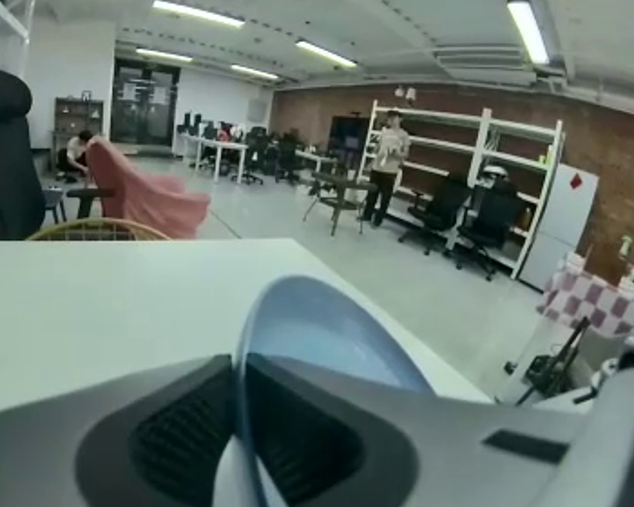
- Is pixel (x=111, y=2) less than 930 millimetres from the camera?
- No.
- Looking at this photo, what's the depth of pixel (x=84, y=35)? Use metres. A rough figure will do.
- 2.52 metres, roughly.
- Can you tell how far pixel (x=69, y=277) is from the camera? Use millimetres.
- About 287 millimetres.
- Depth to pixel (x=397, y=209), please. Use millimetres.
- It's about 4783 millimetres away.
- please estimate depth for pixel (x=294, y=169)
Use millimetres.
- 5761 millimetres, roughly.
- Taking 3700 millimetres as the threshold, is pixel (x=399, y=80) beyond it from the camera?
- Yes.
